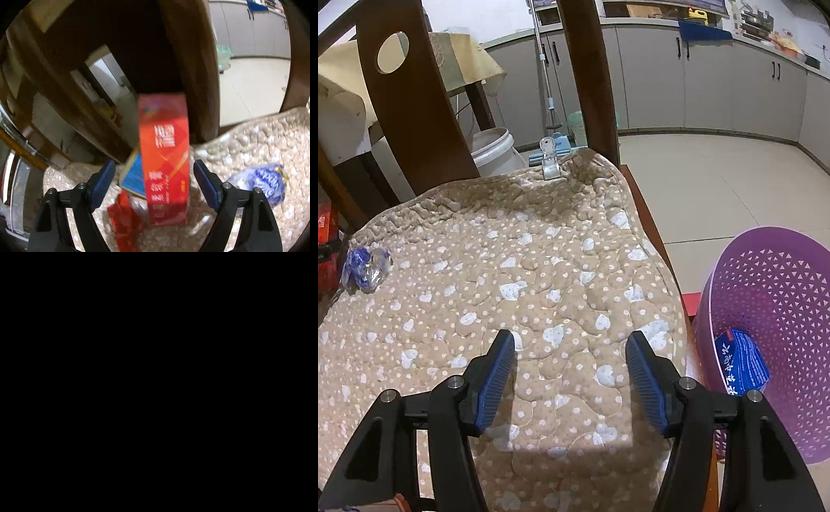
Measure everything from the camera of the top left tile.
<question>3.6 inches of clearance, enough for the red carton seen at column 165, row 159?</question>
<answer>yes</answer>
